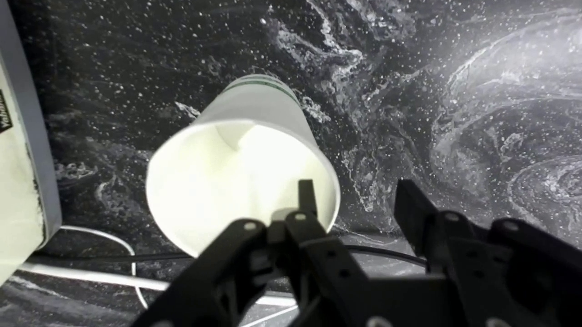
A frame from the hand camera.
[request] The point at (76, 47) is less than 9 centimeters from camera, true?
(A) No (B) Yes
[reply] (A) No
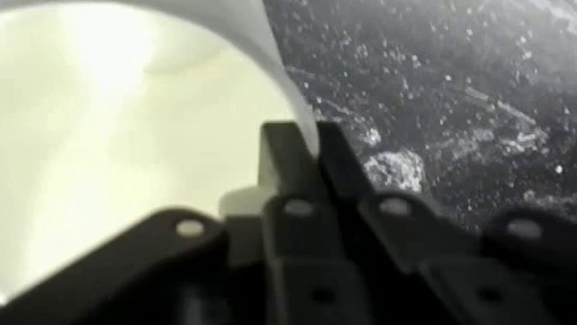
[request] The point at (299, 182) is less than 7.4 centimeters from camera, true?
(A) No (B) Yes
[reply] (A) No
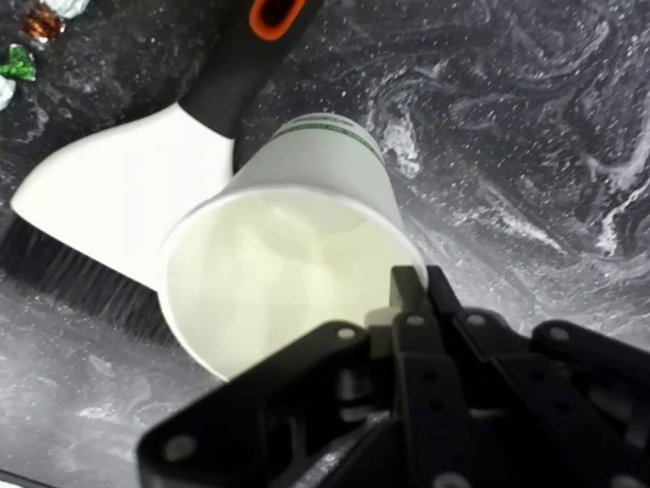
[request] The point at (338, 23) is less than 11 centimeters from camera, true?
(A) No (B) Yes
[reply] (A) No
